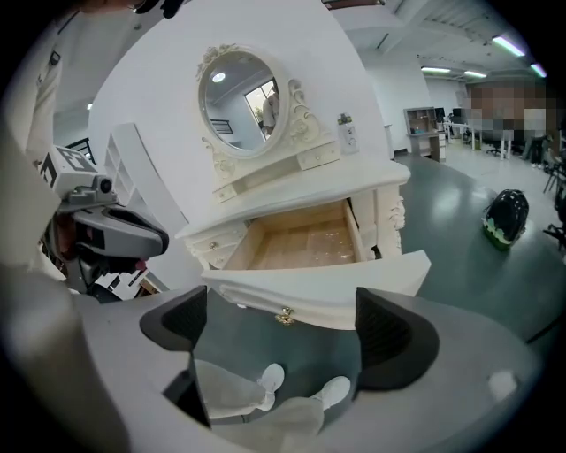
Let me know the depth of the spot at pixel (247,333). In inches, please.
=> 30.4
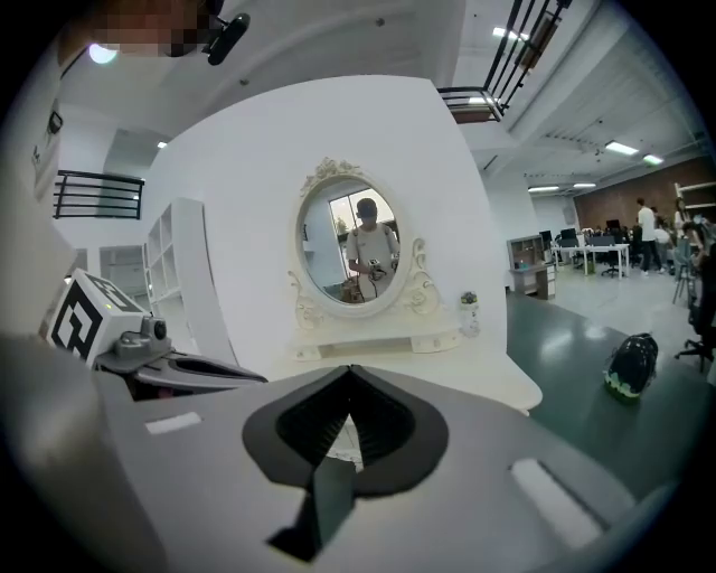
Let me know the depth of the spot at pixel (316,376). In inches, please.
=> 3.6
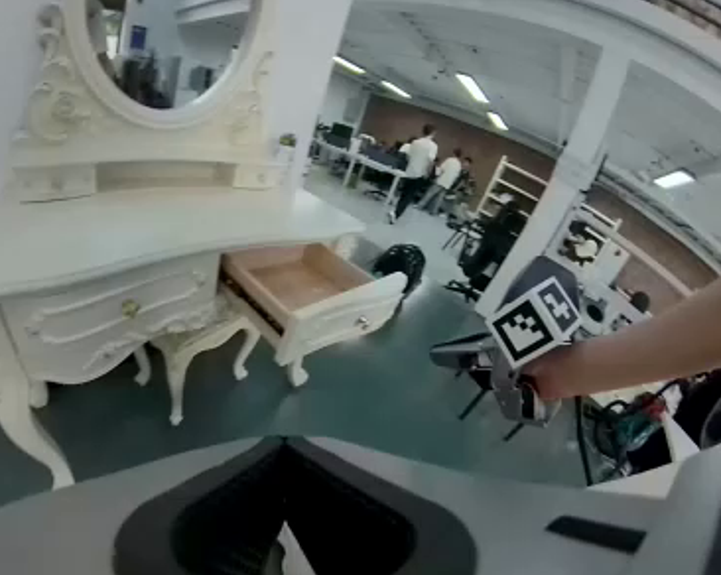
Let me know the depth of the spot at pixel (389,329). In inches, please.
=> 76.6
